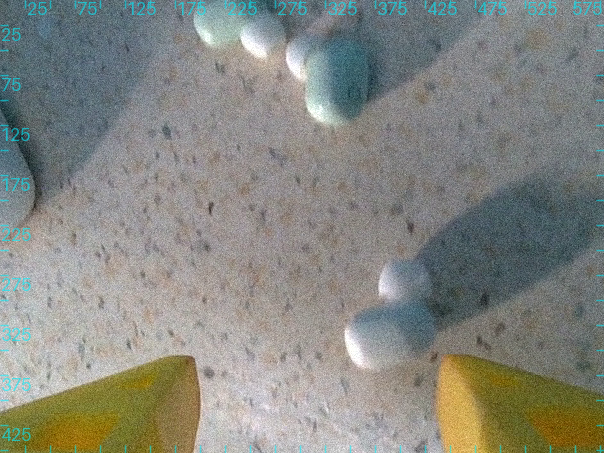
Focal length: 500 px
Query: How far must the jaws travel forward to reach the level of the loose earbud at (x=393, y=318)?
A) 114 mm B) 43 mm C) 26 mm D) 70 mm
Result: C
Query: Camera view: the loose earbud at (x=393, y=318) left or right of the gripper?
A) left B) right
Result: B
